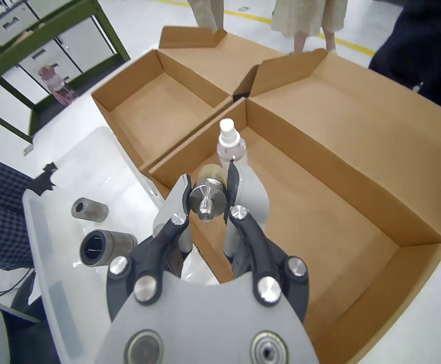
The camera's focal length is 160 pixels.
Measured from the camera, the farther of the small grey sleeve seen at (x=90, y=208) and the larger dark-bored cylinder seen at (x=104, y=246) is the small grey sleeve.
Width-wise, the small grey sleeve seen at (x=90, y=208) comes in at 3.8 cm.
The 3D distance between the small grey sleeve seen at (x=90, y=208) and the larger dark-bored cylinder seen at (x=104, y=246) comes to 10.5 cm.
